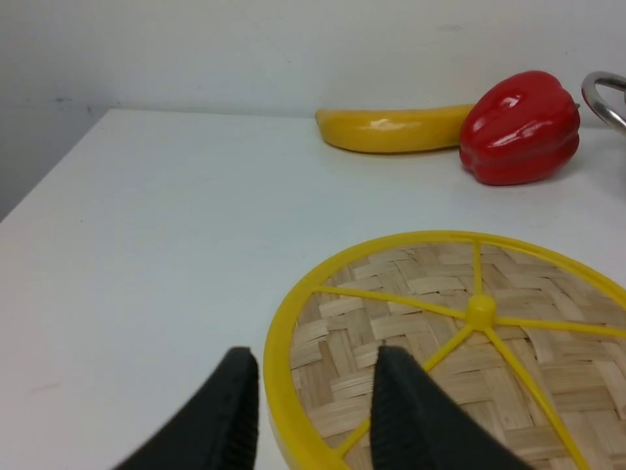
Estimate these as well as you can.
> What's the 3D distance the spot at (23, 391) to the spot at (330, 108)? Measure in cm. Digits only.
37.0
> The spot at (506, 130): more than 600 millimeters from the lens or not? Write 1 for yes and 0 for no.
0
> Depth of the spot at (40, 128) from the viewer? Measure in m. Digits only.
0.619
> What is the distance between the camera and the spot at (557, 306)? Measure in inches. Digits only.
13.1
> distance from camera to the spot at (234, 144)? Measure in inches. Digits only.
20.7
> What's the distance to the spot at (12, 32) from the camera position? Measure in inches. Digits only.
21.8
